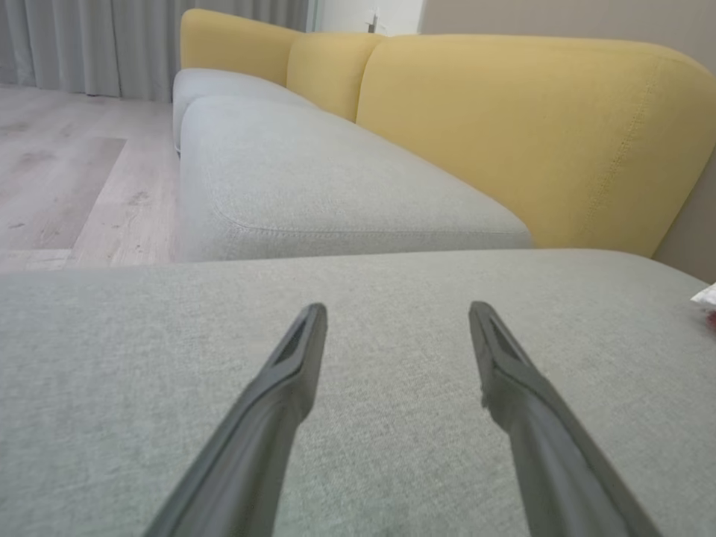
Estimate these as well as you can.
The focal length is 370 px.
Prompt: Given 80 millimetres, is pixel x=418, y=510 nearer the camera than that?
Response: no

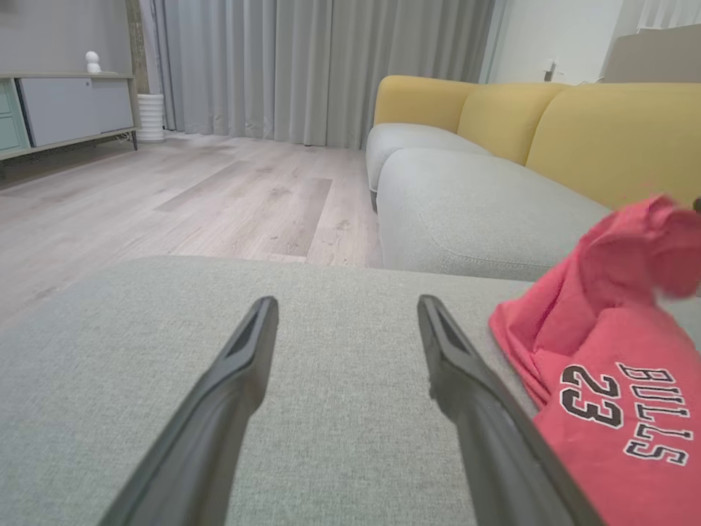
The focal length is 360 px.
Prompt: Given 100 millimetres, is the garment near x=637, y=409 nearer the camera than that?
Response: no

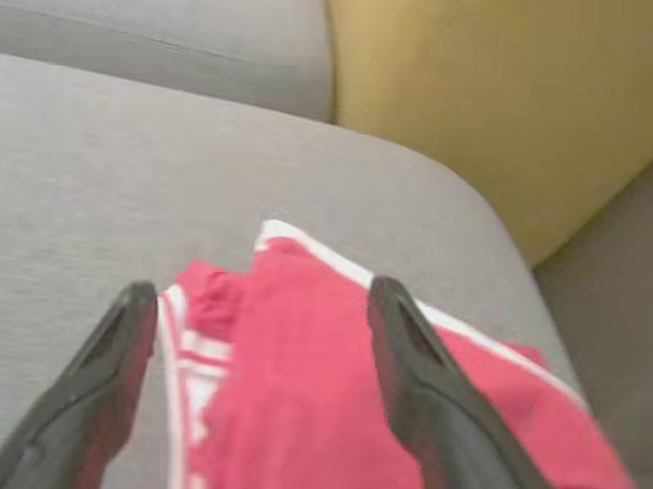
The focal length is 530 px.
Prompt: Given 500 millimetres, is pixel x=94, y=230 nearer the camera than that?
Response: yes

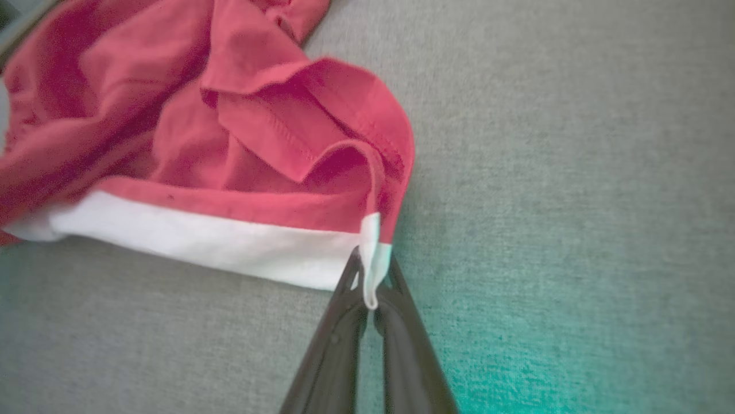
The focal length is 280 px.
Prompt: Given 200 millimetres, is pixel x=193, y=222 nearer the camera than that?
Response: yes

